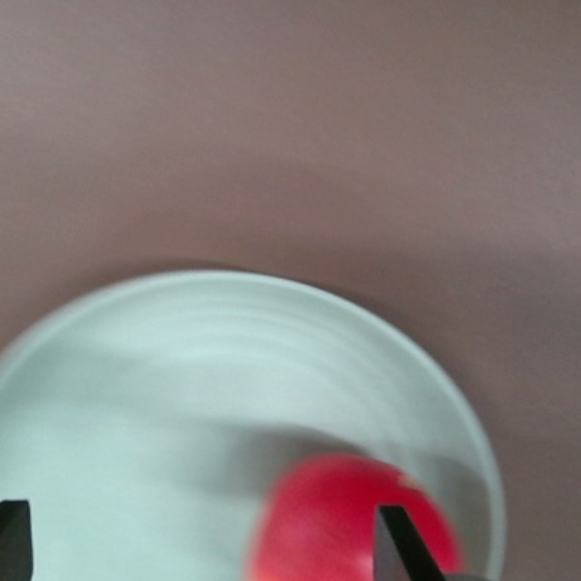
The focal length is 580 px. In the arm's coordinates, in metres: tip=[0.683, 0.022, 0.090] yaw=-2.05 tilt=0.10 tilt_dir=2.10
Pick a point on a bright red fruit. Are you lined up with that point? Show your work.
Bright red fruit: at (310, 565)
Spot straight below the gripper: (229, 404)
Error right in the image ≈ 0.032 m
Error up in the image ≈ -0.040 m
Image right, in the arm's axes = (cos(yaw), sin(yaw)) = (cos(-2.05), sin(-2.05)) = (-0.461, -0.887)
Image up, in the arm's axes = (-sin(yaw), cos(yaw)) = (0.887, -0.461)
Move = error right × image right + error up × image up = 0.032 × (-0.461, -0.887) + (-0.040) × (0.887, -0.461) = (-0.050, -0.010) m
Target = tip + move = (0.683, 0.022) + (-0.050, -0.010) = (0.633, 0.012) m
Distance to move = √((-0.050)² + (-0.010)²) = 0.051 m
Lined up (within 0.02 m)? 0.051 ≥ 0.02, so no
